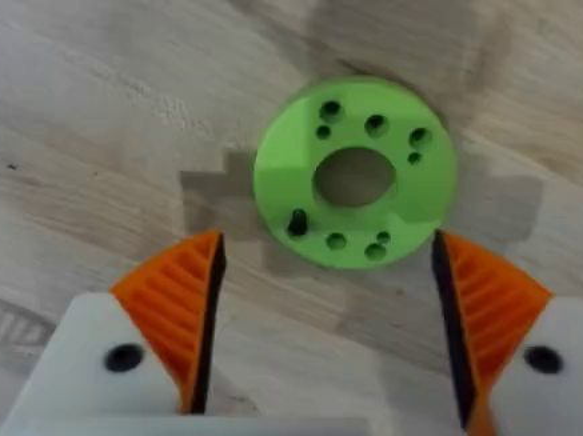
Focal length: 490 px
1. Tell me how wide the green disc is.
My estimate is 0.086 meters.
2. What's the z-distance of the green disc from the camera?
Somewhere near 0.196 meters.
3. I'd like the distance from the camera to the small dark screw at pixel 299,224.
Estimated at 0.219 meters.
